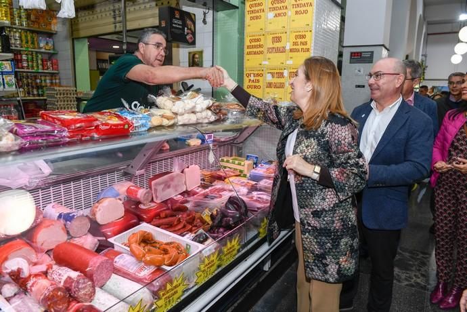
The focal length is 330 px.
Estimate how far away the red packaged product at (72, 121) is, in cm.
160.5
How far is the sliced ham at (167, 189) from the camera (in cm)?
235.3
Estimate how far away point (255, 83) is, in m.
3.832
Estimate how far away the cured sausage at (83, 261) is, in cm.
149.3
